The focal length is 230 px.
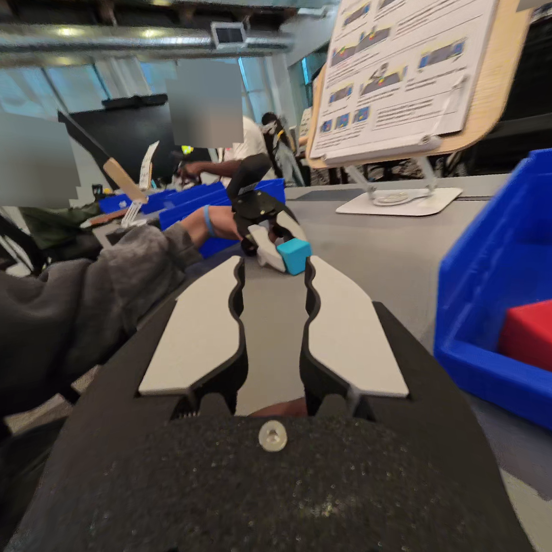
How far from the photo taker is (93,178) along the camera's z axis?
375.3 centimetres

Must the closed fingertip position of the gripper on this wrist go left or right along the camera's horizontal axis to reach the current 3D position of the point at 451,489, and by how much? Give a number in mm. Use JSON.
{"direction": "right", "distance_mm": 33}

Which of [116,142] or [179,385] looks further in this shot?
[116,142]

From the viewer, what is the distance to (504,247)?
22.9 cm

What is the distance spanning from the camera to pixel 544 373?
4.54 inches

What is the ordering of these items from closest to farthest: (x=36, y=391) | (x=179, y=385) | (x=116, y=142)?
(x=179, y=385)
(x=36, y=391)
(x=116, y=142)

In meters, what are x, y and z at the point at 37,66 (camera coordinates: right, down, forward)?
(-3.610, -3.163, 3.502)

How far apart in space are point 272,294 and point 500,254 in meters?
0.250

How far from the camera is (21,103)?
11.587 ft

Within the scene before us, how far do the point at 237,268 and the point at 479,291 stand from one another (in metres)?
0.188

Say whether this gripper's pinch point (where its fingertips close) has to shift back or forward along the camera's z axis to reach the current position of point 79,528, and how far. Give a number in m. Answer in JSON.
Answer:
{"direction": "back", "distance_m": 0.106}

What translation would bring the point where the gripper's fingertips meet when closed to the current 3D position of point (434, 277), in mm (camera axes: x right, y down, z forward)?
(190, 12, 133)

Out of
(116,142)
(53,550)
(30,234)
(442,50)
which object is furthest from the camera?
(116,142)

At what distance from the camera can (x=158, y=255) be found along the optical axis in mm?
384

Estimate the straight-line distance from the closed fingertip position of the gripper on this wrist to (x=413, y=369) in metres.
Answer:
0.094

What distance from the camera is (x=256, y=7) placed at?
4080 millimetres

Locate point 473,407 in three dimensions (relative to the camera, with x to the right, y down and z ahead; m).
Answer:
(0.132, 0.087, 0.154)

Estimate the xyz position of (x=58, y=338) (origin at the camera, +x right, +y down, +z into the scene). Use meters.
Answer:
(-0.291, 0.084, 0.309)

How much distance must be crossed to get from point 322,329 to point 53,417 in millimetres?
1648

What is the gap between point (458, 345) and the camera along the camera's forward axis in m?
0.140

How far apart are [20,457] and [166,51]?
228.16 inches

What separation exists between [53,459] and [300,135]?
3.888 metres

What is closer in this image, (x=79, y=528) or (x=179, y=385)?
(x=79, y=528)

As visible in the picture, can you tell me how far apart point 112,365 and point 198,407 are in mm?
28

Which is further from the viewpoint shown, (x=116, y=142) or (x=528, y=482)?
(x=116, y=142)

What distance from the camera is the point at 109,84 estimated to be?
3.982 m

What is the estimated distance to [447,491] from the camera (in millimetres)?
42
